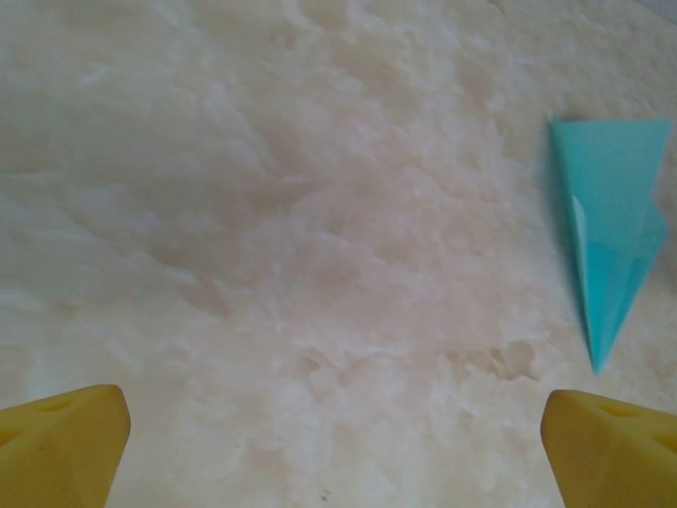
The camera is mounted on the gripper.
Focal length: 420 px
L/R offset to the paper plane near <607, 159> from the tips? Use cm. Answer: My estimate is 21.0 cm to the right.
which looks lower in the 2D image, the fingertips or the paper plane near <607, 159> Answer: In the 2D image, the fingertips appear lower than the paper plane near <607, 159>.
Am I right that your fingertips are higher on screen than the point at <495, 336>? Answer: No.
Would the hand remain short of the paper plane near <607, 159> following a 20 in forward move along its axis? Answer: no
